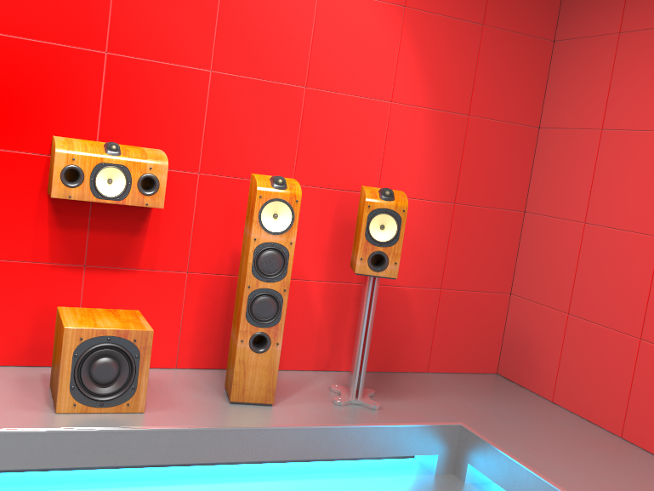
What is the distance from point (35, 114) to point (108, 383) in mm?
1261

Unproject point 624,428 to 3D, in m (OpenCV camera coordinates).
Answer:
(1.45, 0.89, 3.74)

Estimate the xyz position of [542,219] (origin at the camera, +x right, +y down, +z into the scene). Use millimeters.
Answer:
(1239, -152, 4400)

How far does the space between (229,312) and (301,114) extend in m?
1.09

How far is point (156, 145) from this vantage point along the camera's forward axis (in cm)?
359

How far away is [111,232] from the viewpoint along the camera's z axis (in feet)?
11.7

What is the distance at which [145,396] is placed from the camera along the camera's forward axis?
10.3 feet

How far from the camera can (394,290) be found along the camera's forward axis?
4.26 m

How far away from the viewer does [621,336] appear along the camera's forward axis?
3.81 m

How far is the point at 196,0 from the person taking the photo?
11.7ft

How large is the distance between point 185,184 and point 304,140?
0.66 metres

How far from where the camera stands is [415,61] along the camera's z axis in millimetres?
4085

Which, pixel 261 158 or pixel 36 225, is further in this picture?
pixel 261 158

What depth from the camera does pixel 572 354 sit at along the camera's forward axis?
4.09 meters

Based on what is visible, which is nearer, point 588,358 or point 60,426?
point 60,426

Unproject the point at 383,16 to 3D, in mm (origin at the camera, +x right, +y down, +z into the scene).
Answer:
(292, -1197, 3965)

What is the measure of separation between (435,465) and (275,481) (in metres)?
0.81

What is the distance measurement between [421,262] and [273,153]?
42.9 inches

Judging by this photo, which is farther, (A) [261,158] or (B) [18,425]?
(A) [261,158]

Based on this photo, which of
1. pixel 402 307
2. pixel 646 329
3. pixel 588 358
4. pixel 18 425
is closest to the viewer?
pixel 18 425

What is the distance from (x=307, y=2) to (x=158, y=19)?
2.50ft

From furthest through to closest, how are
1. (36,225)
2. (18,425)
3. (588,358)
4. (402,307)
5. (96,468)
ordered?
(402,307)
(588,358)
(36,225)
(96,468)
(18,425)

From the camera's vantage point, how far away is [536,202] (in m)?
4.46
